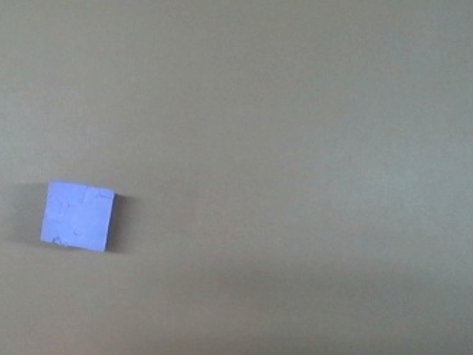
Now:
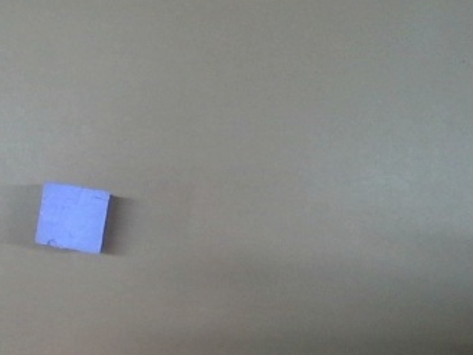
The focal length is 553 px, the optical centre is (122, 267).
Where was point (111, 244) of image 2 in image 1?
[116, 243]
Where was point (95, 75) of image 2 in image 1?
[100, 75]
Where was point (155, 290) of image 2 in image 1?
[159, 288]
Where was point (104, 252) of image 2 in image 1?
[109, 250]
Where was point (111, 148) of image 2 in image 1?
[116, 147]
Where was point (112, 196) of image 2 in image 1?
[117, 195]
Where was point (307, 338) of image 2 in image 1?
[310, 337]
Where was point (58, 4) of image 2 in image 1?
[64, 5]
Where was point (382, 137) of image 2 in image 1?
[385, 137]
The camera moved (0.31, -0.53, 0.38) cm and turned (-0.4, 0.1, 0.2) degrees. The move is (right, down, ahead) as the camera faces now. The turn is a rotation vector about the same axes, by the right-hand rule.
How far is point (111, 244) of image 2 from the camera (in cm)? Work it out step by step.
Same point in image 1: (116, 243)
Lens distortion: small
With the camera's turn undone = (116, 243) rotated by (0.4, -0.1, -0.2) degrees = (115, 239)
Disparity in y = 239 - 244 = -5 px, too small to triangulate
Depth by eye ≈ 57.3 cm
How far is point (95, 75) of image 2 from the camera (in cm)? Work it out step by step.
Same point in image 1: (100, 75)
Lens distortion: small
With the camera's turn undone = (100, 75) rotated by (0.4, -0.1, -0.2) degrees = (98, 71)
Disparity in y = 71 - 75 = -4 px, too small to triangulate
Depth by eye ≈ 55.3 cm
